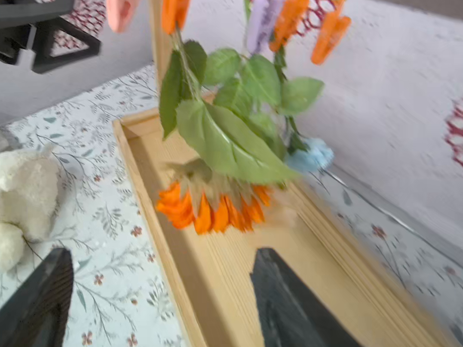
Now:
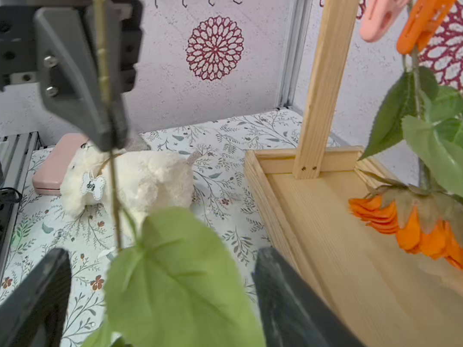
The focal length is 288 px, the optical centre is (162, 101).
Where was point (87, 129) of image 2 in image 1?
moved
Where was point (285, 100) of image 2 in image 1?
hidden
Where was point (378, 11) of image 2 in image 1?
[111, 3]
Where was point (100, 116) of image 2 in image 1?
moved
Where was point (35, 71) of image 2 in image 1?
moved
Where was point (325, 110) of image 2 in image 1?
hidden
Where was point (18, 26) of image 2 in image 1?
moved
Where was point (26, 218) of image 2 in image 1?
out of view
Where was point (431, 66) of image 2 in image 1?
hidden
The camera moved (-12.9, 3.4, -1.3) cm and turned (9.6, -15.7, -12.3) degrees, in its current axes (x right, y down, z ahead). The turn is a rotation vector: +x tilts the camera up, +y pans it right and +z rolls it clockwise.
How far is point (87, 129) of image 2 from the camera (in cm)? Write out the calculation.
Same point in image 1: it moved, so can't triangulate
Depth by eye ≈ 16.1 cm
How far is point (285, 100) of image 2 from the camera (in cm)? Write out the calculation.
Same point in image 1: hidden, so can't triangulate
Depth by eye ≈ 90.6 cm
